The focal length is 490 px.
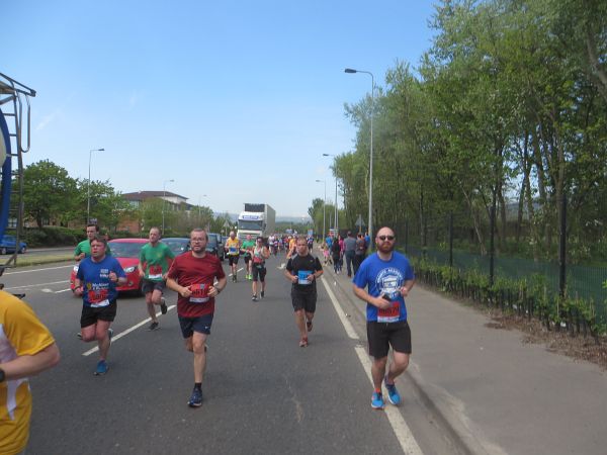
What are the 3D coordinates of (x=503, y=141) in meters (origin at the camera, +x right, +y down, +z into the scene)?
(6.26, -2.71, 15.46)

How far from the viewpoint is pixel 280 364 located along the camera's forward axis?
6.43 metres

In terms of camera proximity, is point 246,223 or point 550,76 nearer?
point 550,76

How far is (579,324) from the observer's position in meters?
7.08

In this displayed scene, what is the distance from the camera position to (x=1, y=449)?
6.72ft

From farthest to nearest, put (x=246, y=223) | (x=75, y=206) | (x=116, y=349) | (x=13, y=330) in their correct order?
(x=75, y=206)
(x=246, y=223)
(x=116, y=349)
(x=13, y=330)

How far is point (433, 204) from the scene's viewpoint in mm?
24656

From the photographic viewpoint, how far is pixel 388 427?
4324 mm

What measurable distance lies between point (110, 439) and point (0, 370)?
2309 millimetres

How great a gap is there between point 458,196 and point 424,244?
680 cm

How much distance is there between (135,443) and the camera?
12.8 feet

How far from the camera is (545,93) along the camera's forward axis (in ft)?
44.8

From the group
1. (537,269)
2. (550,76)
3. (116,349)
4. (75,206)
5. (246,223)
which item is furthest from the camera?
(75,206)

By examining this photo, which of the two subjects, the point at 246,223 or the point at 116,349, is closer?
the point at 116,349

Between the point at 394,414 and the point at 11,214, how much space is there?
160 inches

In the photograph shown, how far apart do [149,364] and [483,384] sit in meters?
4.00

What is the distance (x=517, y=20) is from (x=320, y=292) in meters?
9.33

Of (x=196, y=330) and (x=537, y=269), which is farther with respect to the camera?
(x=537, y=269)

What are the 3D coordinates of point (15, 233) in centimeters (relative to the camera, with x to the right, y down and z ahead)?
(-298, 6, 510)

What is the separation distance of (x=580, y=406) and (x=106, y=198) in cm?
6305

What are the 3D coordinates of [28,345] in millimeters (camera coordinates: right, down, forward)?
(-1169, 502, 2100)

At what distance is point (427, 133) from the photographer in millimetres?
21391

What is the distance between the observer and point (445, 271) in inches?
519
